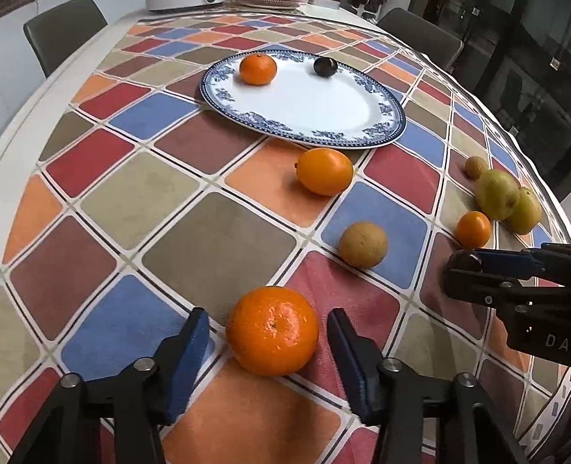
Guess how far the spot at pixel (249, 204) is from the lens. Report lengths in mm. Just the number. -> 171
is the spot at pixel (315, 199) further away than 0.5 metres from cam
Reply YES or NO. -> NO
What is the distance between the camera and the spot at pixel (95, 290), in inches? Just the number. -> 4.8
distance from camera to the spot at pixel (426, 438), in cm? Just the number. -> 10.5
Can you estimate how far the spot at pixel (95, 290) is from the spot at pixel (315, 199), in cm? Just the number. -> 15.2
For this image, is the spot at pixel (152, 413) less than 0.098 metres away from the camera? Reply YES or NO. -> YES
